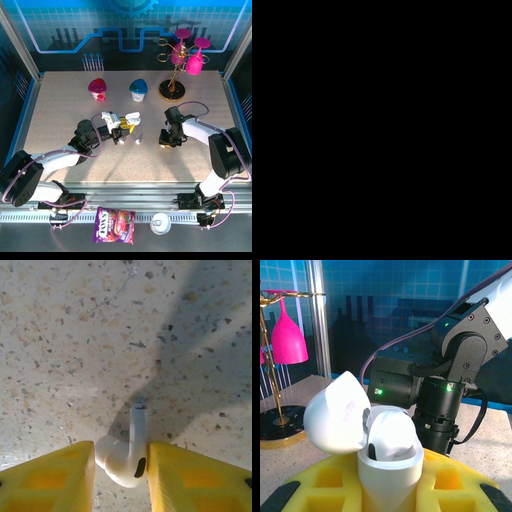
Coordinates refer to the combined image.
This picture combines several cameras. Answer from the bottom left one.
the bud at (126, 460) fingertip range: 3 mm.
